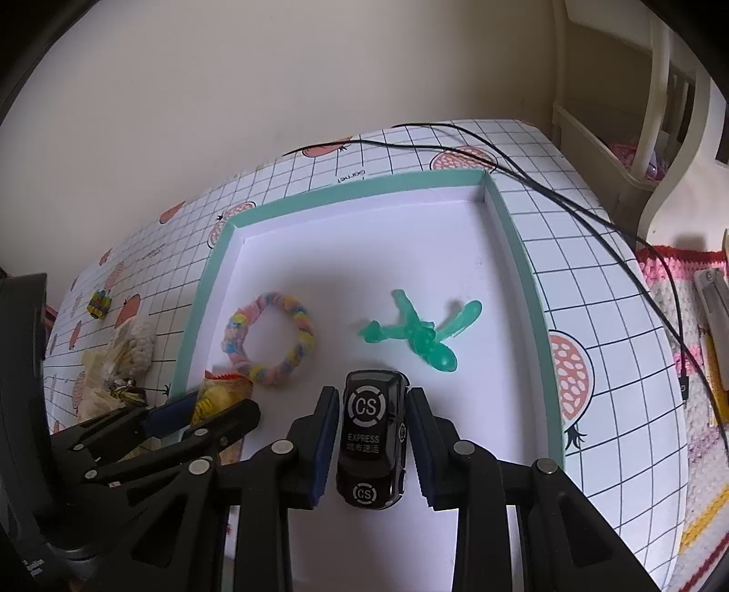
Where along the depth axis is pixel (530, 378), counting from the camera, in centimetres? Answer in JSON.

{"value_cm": 12.8}

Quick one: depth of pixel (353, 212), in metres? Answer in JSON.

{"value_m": 0.219}

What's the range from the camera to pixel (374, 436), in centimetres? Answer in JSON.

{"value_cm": 11.2}

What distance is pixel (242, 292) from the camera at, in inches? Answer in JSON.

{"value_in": 8.4}

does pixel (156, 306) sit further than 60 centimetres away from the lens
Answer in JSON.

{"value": false}

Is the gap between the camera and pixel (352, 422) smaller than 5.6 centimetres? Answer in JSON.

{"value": false}

